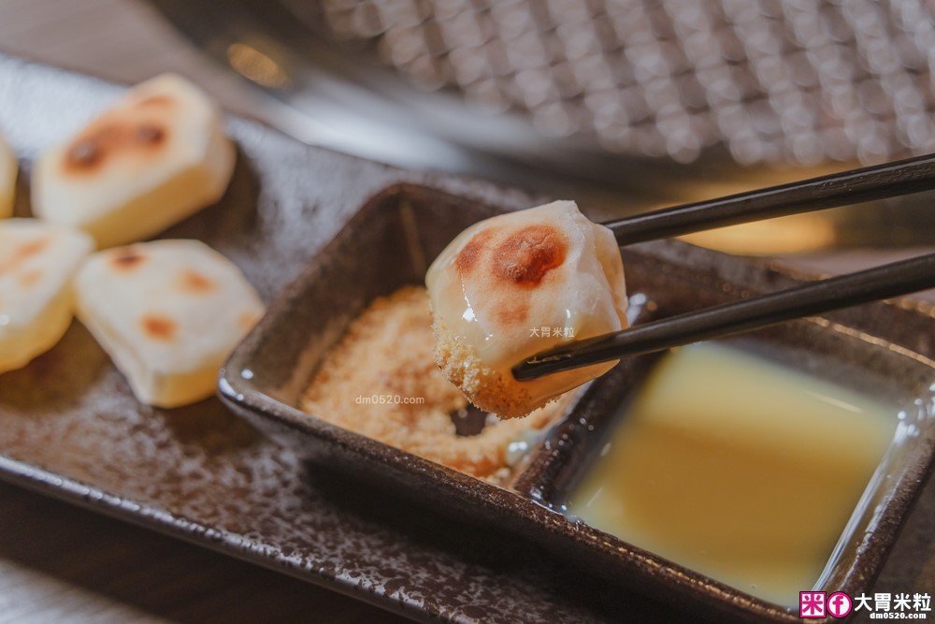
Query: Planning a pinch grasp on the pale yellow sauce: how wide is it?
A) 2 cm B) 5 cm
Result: B
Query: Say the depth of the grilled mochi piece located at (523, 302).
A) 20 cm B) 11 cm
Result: A
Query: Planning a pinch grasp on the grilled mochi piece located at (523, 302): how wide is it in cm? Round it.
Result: 3 cm.
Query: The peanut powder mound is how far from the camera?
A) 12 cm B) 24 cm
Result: B
